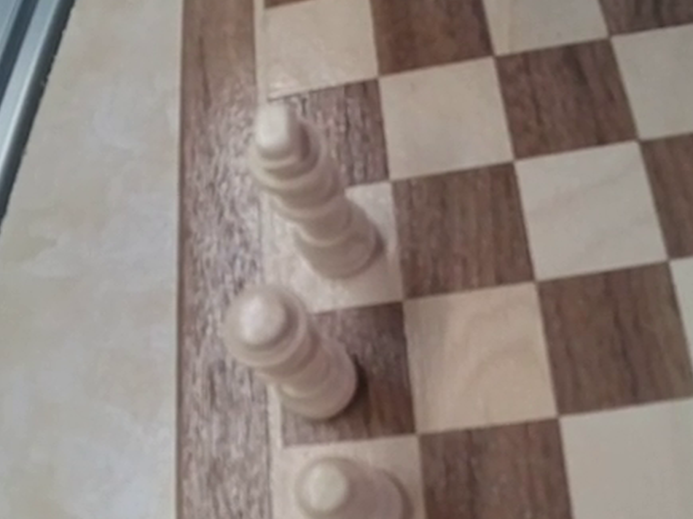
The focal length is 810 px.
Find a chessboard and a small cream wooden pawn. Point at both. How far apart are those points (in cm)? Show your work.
Chessboard: pixel (545, 80), depth: about 19.2 cm
Small cream wooden pawn: pixel (270, 331), depth: about 13.7 cm
Offset in the image plane: about 8.8 cm
Depth offset = 19.2 - 13.7 = 5.5 cm
Straight-line distance = sqrt(offset in the image plane^2 + depth offset^2) = sqrt(8.8^2 + 5.5^2) = 10.4 cm
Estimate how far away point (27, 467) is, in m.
0.219
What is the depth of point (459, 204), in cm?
18.7
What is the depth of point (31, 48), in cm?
27.8
